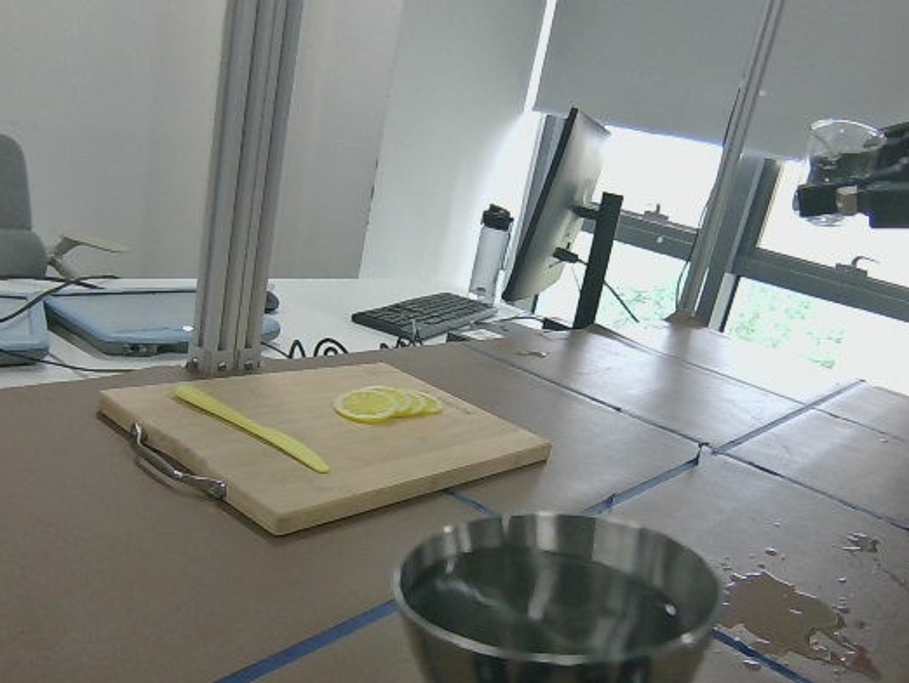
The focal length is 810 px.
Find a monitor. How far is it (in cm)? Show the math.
Pixel: (566, 190)
Endpoints: (537, 294), (601, 126)
Apparent span = √((601 - 537)² + (294 - 126)²) = 180 px
Real span ≈ 31.9 cm
Depth = focal length × real span / apparent span = 810 × 31.9 / 180 = 143.6 cm
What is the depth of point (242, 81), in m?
0.695
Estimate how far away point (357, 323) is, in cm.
152.8
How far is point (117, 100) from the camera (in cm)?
257.6
